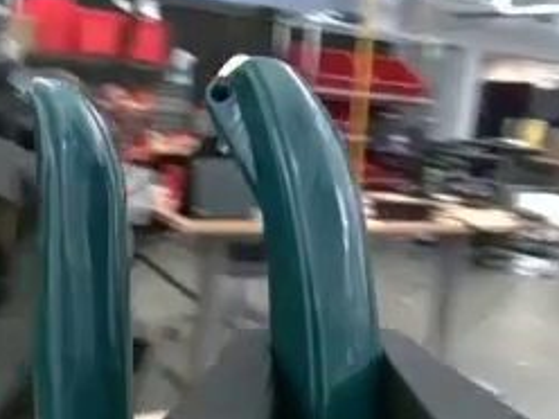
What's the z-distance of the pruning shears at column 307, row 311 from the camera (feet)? Around 0.3 feet.
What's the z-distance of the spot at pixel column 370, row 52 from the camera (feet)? Around 17.9 feet.
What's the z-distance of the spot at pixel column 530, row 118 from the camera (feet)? Around 18.3 feet.
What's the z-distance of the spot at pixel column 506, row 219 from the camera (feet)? Around 10.1 feet.
